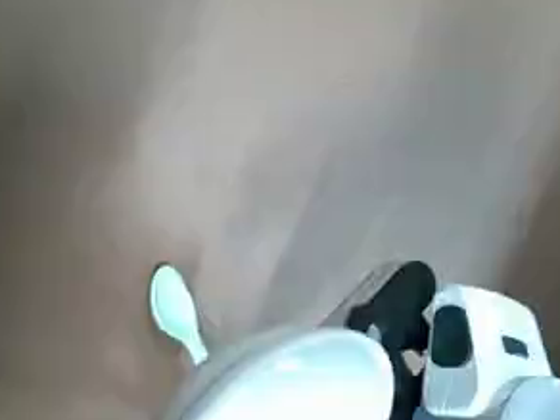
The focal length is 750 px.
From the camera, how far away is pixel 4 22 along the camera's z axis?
0.356 m

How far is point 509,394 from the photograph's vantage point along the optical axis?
31.2 cm

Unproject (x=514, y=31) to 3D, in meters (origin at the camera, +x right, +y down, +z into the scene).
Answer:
(0.191, -0.146, 0.640)

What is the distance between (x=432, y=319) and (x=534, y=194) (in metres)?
0.455

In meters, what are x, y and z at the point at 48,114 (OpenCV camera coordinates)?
(-0.124, -0.052, 0.391)

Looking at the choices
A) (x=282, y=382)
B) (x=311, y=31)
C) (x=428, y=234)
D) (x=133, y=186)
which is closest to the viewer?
(x=282, y=382)

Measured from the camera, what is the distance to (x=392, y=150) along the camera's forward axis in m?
0.595

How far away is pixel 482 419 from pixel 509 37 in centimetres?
41.6

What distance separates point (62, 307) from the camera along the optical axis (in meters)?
0.443

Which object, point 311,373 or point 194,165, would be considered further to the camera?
point 194,165

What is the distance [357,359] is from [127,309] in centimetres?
33.2

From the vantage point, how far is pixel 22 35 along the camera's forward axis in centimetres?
36.4

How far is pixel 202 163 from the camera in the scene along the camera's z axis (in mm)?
474

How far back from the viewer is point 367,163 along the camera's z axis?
58.1 cm

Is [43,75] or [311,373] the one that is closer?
[311,373]

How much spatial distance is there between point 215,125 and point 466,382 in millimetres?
230

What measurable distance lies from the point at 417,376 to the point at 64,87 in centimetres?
23.1

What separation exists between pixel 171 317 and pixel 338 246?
157mm

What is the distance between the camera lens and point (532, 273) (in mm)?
836

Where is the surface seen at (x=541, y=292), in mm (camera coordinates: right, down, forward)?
(290, 93, 867)

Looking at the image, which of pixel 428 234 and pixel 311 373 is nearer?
pixel 311 373

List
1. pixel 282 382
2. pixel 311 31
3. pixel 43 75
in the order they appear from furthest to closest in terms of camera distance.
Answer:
pixel 311 31 > pixel 43 75 > pixel 282 382

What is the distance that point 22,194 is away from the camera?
397 millimetres
